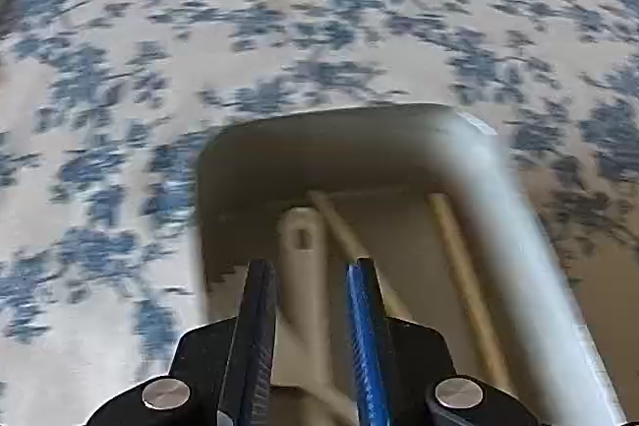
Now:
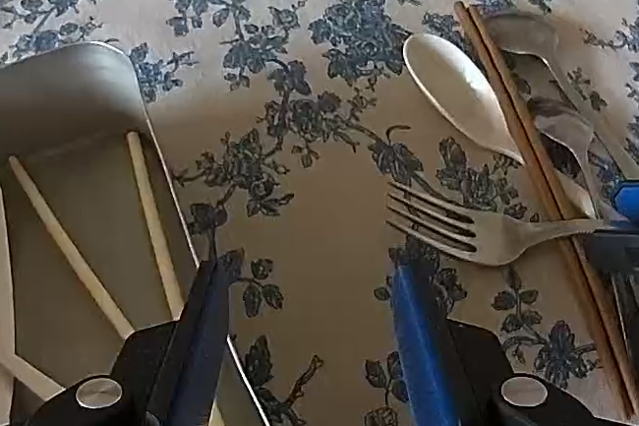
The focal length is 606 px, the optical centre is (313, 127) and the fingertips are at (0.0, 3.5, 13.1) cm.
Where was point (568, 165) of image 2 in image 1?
out of view
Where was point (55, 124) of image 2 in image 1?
[370, 170]
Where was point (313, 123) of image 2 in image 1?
[589, 217]
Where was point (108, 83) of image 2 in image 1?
[442, 145]
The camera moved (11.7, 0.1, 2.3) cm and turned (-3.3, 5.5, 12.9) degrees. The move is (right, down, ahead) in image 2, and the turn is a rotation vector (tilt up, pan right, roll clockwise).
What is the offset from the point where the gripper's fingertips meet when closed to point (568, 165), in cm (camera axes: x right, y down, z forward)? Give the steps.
Same point in image 1: out of view, so can't triangulate
Depth by eye: about 24.6 cm
Right of the camera: about 11.1 cm
Down from the camera: about 1.6 cm
Offset = (right, down, depth) - fingertips = (11.1, 1.6, 24.6) - (0.0, 3.5, 13.1) = (11.1, -1.9, 11.5) cm
Would the fingertips close on that exact spot? no
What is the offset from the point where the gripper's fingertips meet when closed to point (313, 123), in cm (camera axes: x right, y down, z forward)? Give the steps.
Same point in image 1: (589, 217)
Lens distortion: too large to triangulate
Depth by eye: about 27.0 cm
Right of the camera = (x - centre x) * depth / focal length = (313 - 313) * 27.0 / 606 = 0.0 cm
Down from the camera = (y - centre y) * depth / focal length = (123 - 127) * 27.0 / 606 = -0.2 cm
Offset = (right, down, depth) - fingertips = (0.0, -0.2, 27.0) - (0.0, 3.5, 13.1) = (0.0, -3.7, 13.9) cm
Would the fingertips close on that exact spot? no
